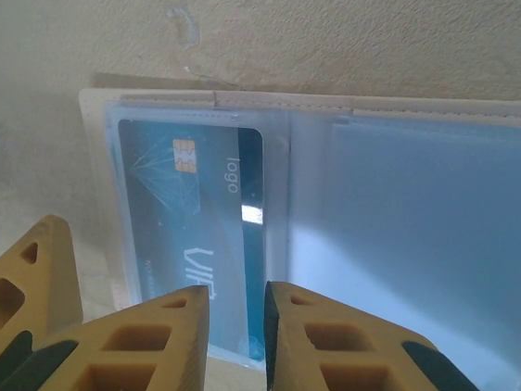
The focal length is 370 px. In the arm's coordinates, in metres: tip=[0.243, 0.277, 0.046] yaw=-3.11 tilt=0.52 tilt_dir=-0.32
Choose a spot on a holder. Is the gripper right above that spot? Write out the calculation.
Holder: pixel (278, 198)
Where the gripper would land: (282, 249)
Error right in the image: about -0.002 m
Error up in the image: about 0.018 m
Image right, in the arm's axes = (cos(yaw), sin(yaw)) = (cos(-3.11), sin(-3.11)) = (-1.000, -0.032)
Image up, in the arm's axes = (-sin(yaw), cos(yaw)) = (0.032, -1.000)
Move = error right * image right + error up * image up = -0.002 * (-1.000, -0.032) + 0.018 * (0.032, -1.000) = (0.003, -0.018) m
Target = tip + move = (0.243, 0.277) + (0.003, -0.018) = (0.246, 0.259) m
Distance to move = sqrt(0.003^2 + (-0.018)^2) = 0.018 m
Lined up (within 0.02 m)? 0.018 < 0.02, so yes
